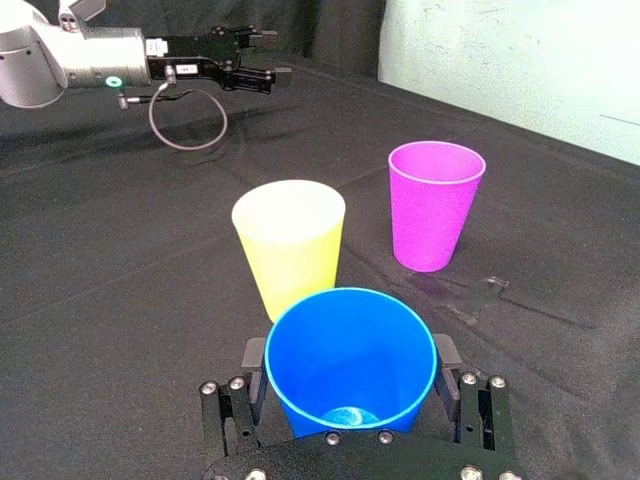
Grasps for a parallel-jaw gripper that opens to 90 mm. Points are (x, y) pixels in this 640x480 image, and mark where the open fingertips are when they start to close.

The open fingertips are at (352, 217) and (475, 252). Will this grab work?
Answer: No

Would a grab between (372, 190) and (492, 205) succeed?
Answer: Yes

